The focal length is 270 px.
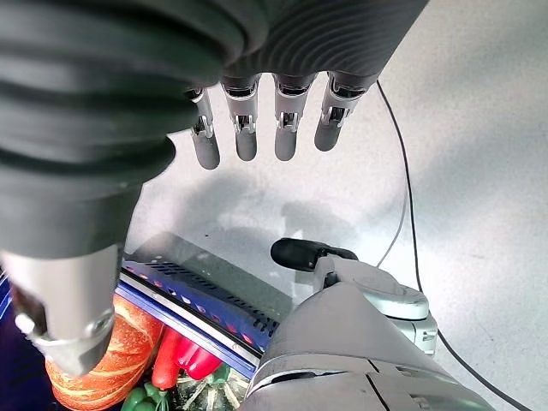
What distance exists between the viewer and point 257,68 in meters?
0.082

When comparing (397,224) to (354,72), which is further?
(397,224)

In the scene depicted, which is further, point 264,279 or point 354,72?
point 264,279

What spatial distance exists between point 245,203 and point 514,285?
0.568 m

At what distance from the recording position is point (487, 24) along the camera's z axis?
0.535 meters

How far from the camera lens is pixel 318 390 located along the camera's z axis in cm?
11.2

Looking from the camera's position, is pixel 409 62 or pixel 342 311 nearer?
pixel 342 311

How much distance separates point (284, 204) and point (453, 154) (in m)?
0.356

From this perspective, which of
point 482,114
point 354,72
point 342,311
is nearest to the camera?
point 354,72

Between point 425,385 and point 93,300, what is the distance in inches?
5.13

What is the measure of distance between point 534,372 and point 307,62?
0.757 m

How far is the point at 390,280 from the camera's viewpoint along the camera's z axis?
30.8 cm

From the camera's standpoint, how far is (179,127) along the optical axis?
6.1cm

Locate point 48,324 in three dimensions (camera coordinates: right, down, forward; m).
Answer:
(-0.053, 0.027, 0.068)

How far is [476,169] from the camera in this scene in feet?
1.777

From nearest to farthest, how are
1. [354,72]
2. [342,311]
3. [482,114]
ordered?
[354,72]
[342,311]
[482,114]

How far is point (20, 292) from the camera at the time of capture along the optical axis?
0.062 m

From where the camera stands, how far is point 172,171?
2.218 ft

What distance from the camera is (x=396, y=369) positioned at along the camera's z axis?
0.126 m

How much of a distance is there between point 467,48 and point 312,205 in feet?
1.440

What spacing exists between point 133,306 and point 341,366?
407 mm

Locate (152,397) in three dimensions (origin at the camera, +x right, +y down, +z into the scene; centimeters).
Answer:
(-17.4, 28.8, 43.7)

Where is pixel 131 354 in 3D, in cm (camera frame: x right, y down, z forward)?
(-19.4, 20.4, 40.7)
